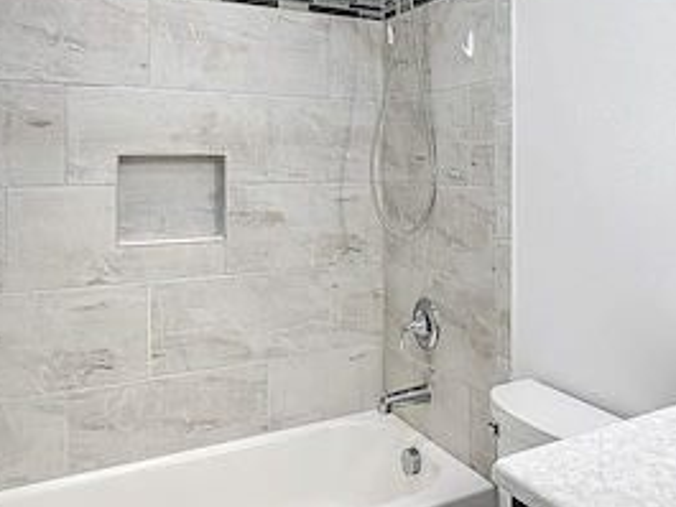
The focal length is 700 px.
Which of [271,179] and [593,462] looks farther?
[271,179]

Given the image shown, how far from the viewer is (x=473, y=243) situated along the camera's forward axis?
6.45ft

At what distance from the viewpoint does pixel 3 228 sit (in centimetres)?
208

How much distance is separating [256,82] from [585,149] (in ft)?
3.77

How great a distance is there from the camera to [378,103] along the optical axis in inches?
94.2

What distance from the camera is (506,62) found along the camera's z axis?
1.73 metres

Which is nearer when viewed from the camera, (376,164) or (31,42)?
(31,42)

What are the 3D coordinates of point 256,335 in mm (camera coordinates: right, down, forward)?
(-232, 243, 2359)

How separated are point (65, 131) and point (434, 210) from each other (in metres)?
1.07

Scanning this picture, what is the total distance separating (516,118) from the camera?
5.68 feet

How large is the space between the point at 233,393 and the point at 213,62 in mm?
1036

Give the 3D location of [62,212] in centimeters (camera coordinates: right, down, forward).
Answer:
(-74, -13, 212)

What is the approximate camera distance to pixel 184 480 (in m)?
2.29

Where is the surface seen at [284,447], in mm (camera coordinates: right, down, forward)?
(-139, 598, 2381)

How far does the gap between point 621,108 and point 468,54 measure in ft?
2.12

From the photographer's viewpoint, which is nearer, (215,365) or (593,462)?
(593,462)

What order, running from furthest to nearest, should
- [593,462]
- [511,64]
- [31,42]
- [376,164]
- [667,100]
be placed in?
1. [376,164]
2. [31,42]
3. [511,64]
4. [667,100]
5. [593,462]

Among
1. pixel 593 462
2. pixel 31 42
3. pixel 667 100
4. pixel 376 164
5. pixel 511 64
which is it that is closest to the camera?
pixel 593 462

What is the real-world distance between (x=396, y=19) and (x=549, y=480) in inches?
70.7

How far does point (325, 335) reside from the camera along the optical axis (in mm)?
2449

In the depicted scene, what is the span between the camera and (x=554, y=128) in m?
1.58

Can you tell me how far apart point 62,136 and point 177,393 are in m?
0.82

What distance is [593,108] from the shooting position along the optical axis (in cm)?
146
